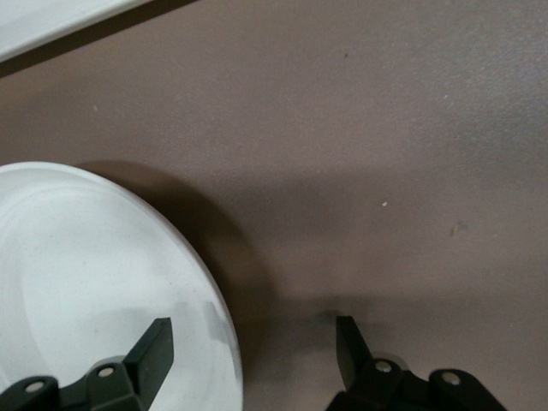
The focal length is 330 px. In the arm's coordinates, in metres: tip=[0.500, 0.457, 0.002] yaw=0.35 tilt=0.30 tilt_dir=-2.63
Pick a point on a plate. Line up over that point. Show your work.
Plate: pixel (96, 265)
Where the gripper would land: (254, 327)
Error right in the picture ~ -0.091 m
Error up in the picture ~ 0.025 m
Picture right, in the arm's axes = (cos(yaw), sin(yaw)) = (cos(0.35), sin(0.35)) = (0.939, 0.343)
Picture up, in the arm's axes = (-sin(yaw), cos(yaw)) = (-0.343, 0.939)
Move = error right * picture right + error up * picture up = -0.091 * (0.939, 0.343) + 0.025 * (-0.343, 0.939) = (-0.094, -0.008) m
Target = tip + move = (0.500, 0.457) + (-0.094, -0.008) = (0.406, 0.449) m
Length of the move = sqrt((-0.094)**2 + (-0.008)**2) = 0.094 m
Already lined up (within 0.02 m)? 0.094 >= 0.02, so no
